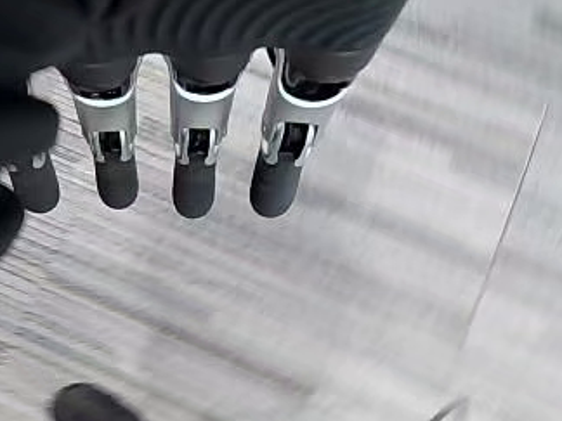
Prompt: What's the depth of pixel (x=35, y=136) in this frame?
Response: 6.2 cm.

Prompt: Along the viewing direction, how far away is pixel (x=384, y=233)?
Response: Roughly 66.7 cm from the viewpoint.

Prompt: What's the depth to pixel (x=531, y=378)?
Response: Roughly 66.1 cm from the viewpoint.

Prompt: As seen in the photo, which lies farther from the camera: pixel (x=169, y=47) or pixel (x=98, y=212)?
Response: That would be pixel (x=98, y=212).

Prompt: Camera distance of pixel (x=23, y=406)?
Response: Somewhere near 54.4 cm.

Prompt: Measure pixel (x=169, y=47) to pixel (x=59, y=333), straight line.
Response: The distance is about 55.5 cm.

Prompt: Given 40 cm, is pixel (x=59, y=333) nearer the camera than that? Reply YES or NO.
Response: NO.

